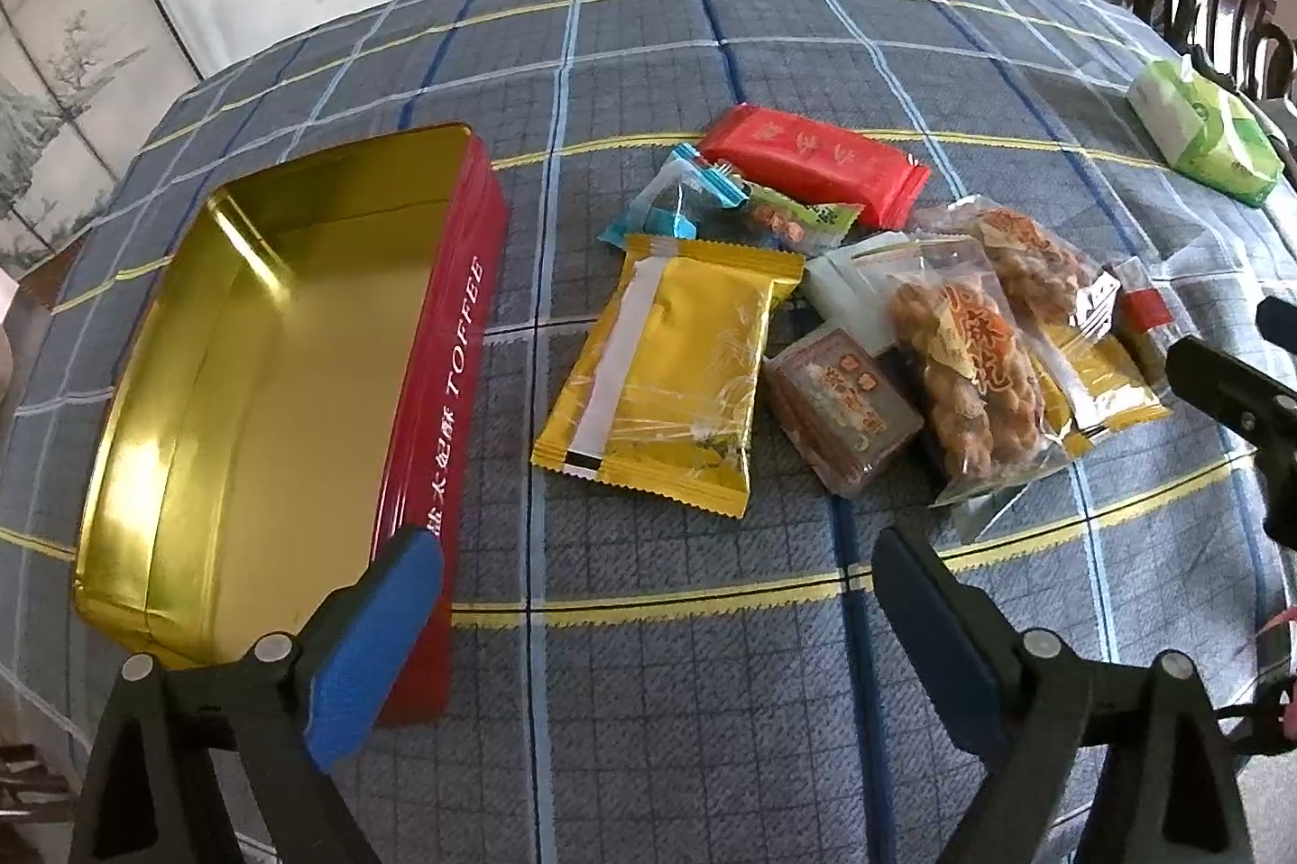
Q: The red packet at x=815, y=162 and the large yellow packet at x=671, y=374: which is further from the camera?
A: the red packet
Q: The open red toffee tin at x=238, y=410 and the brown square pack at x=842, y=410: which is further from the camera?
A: the open red toffee tin
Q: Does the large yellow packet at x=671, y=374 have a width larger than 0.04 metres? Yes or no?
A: yes
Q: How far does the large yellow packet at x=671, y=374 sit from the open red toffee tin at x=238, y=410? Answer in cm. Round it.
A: 21 centimetres
